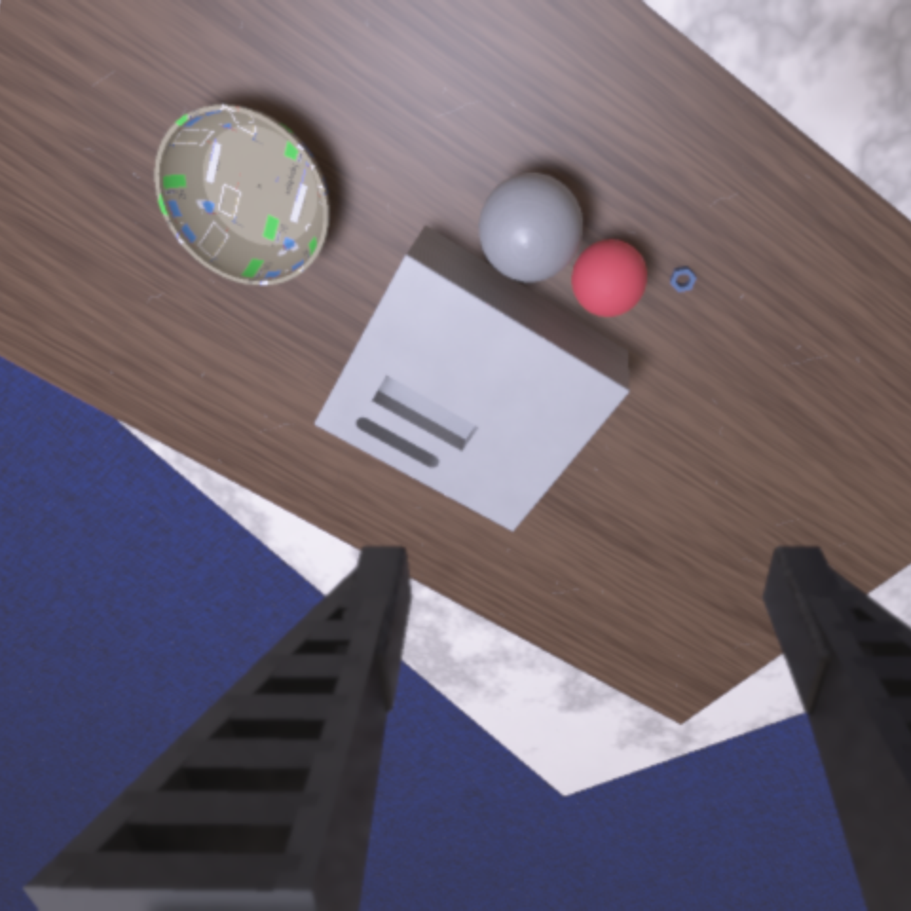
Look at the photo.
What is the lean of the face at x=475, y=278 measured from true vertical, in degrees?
Around 0 degrees.
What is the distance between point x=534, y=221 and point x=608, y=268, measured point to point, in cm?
Around 5 centimeters.
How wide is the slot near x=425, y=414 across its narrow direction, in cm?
Around 2 centimeters.
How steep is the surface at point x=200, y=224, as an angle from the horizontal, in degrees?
Around 62 degrees.
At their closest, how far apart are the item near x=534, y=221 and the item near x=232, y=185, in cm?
Around 8 centimeters.
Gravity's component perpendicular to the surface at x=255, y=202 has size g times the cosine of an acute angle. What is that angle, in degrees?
Around 0 degrees.
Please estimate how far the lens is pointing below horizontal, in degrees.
Around 54 degrees.
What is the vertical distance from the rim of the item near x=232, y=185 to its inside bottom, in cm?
Around 3 centimeters.
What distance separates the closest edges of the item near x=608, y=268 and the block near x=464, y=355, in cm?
Around 2 centimeters.
